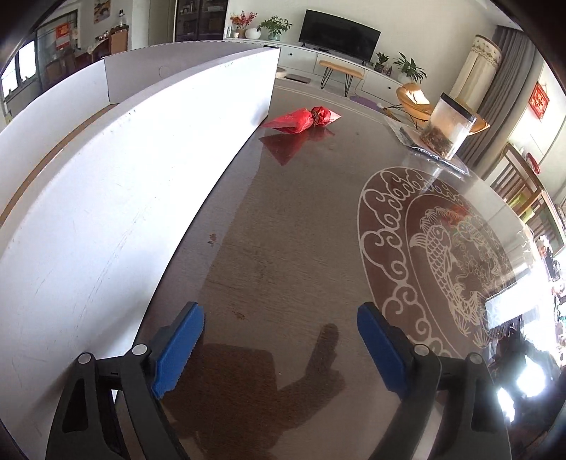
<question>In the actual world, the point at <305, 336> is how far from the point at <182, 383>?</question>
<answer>About 3.1 inches.</answer>
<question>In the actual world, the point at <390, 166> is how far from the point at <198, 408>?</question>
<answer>About 12.4 inches.</answer>
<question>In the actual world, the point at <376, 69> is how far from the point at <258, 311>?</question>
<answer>About 115.9 inches.</answer>
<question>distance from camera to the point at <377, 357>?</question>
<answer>About 3.2 inches.</answer>
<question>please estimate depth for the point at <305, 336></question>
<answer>About 4.8 inches.</answer>
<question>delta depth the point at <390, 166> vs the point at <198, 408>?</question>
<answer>About 6.2 inches.</answer>
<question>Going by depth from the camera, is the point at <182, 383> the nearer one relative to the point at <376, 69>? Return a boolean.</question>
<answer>True</answer>
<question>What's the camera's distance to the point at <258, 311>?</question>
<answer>About 5.0 inches.</answer>
